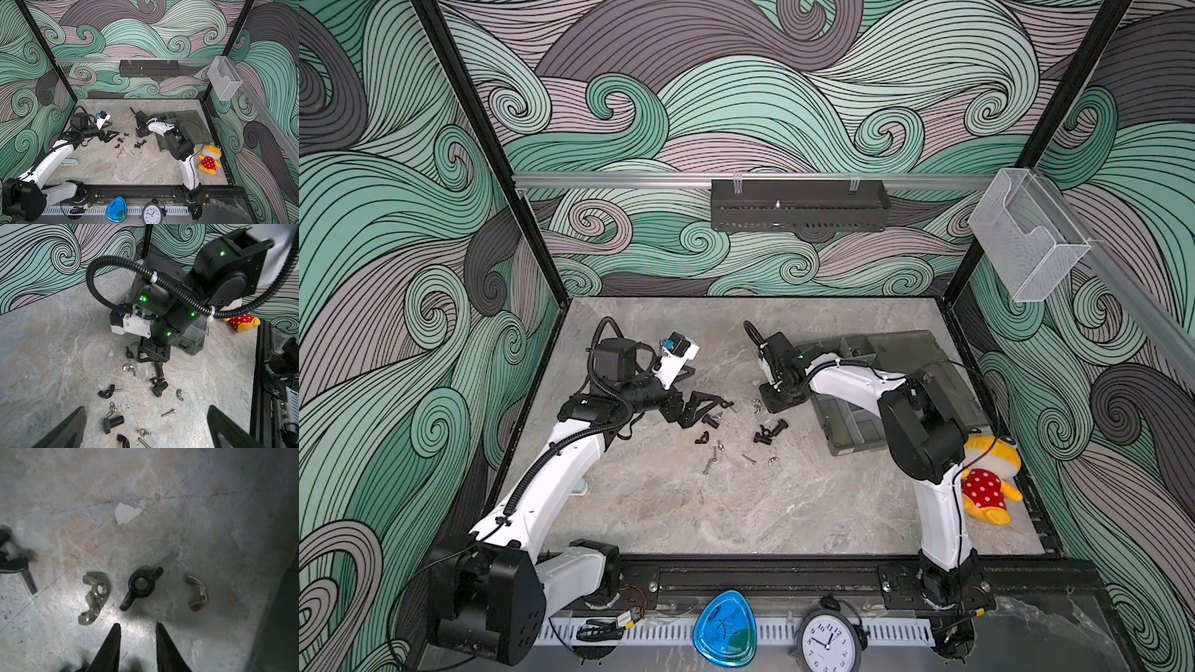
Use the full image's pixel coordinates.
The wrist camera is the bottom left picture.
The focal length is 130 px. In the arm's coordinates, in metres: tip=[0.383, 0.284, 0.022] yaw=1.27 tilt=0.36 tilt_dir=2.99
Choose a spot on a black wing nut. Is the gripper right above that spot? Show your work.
Black wing nut: pixel (142, 586)
Going straight down, the gripper lands at: (135, 619)
Error right in the image ≈ 0.006 m
Error up in the image ≈ 0.029 m
Image right, in the arm's axes = (cos(yaw), sin(yaw)) = (cos(1.27), sin(1.27)) = (0.296, 0.955)
Image up, in the arm's axes = (-sin(yaw), cos(yaw)) = (-0.955, 0.296)
Move = error right * image right + error up * image up = 0.006 * (0.296, 0.955) + 0.029 * (-0.955, 0.296) = (-0.026, 0.014) m
Target = tip + move = (0.383, 0.284) + (-0.026, 0.014) = (0.357, 0.298) m
Distance to move = sqrt((-0.026)^2 + 0.014^2) = 0.030 m
Lined up (within 0.02 m)? 0.030 >= 0.02, so no
